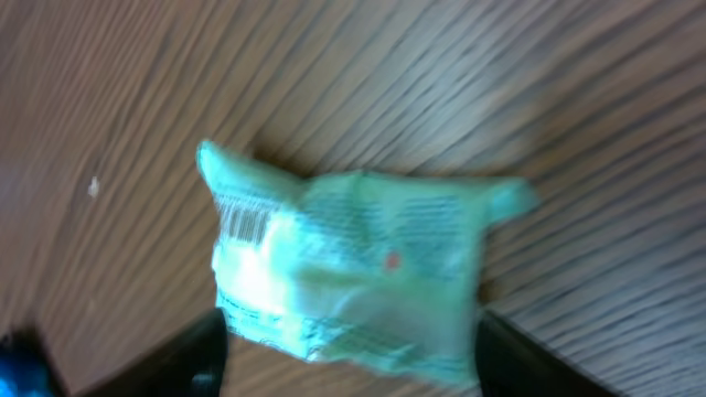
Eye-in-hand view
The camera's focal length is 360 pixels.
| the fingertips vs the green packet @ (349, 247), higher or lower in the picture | lower |
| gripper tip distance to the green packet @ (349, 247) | 0.034 metres |
